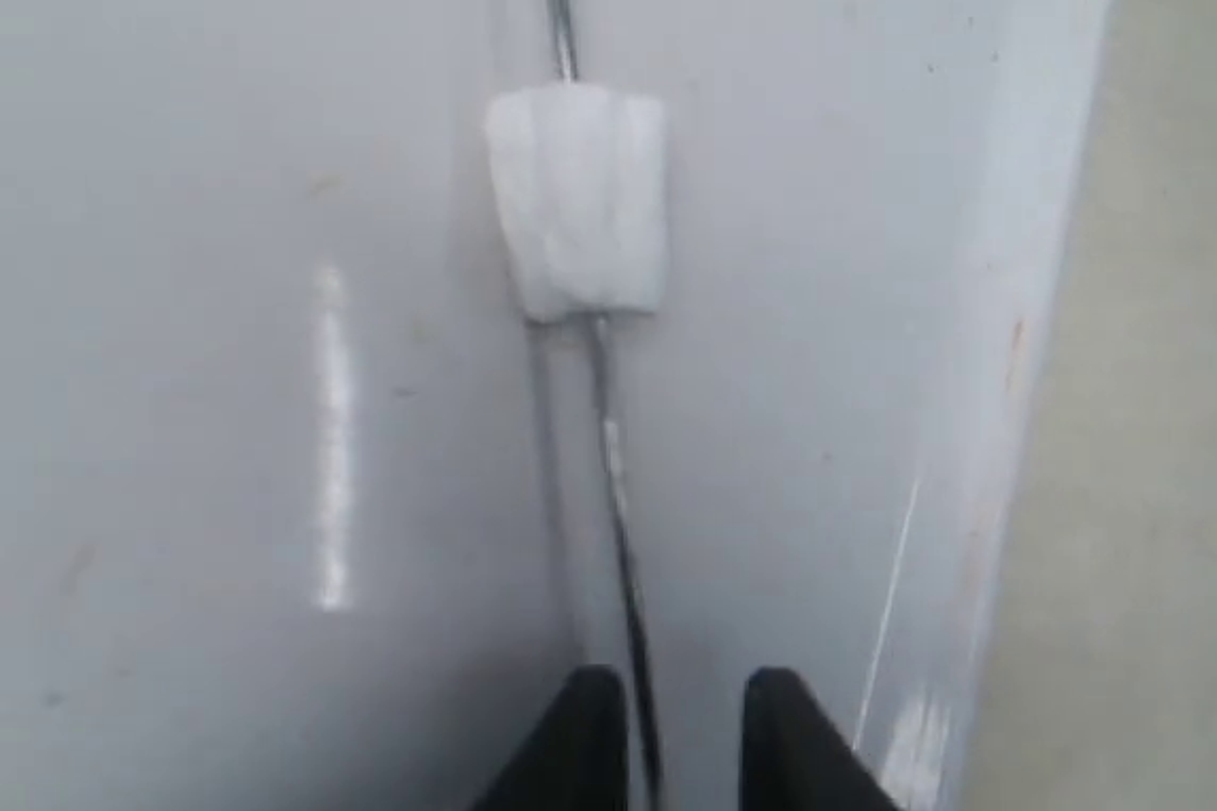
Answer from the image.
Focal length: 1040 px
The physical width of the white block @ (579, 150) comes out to 2.2cm.
